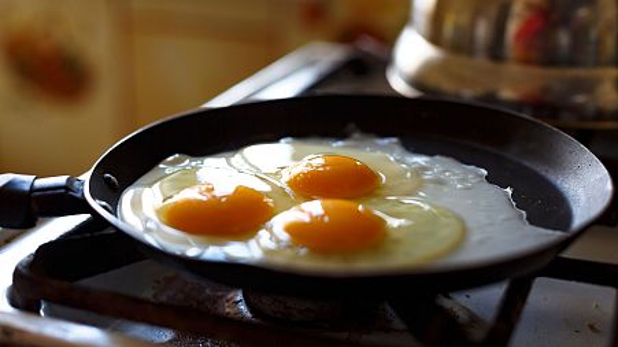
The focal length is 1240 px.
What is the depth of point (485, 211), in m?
0.486
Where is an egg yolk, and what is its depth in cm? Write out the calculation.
Position in the image: (217, 211)
Endpoints: (158, 211), (273, 210)
Size in pixels = sqrt((273 - 158)^2 + (211 - 210)^2) = 115 px
Real size: about 4.3 cm
Depth = focal length * real size / size in pixels = 1240 * 4.3 / 115 = 46.4 cm
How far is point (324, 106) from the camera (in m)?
0.575
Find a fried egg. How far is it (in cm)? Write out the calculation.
Position in the image: (328, 209)
Endpoints: (122, 200), (558, 233)
Size in pixels = sqrt((558 - 122)^2 + (233 - 200)^2) = 437 px
Real size: about 16.7 cm
Depth = focal length * real size / size in pixels = 1240 * 16.7 / 437 = 47.4 cm
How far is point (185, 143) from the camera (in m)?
0.543
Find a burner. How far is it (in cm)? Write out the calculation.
Position in the image: (311, 309)
Endpoints: (244, 302), (376, 314)
Size in pixels = sqrt((376 - 244)^2 + (314 - 302)^2) = 133 px
Real size: about 5.0 cm
Depth = focal length * real size / size in pixels = 1240 * 5.0 / 133 = 46.6 cm
